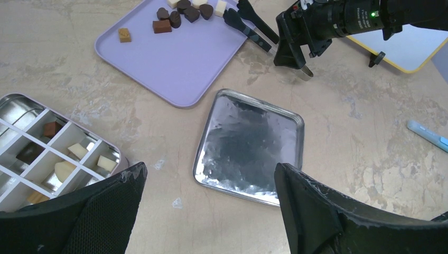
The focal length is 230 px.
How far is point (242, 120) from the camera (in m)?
0.43
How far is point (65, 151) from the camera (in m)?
0.32
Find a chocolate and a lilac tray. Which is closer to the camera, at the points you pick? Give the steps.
Chocolate: at (207, 14), depth ~ 49.1 cm
Lilac tray: at (175, 61), depth ~ 44.5 cm
Depths: 44.5 < 49.1
Answer: lilac tray
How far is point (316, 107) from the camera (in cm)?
48.6
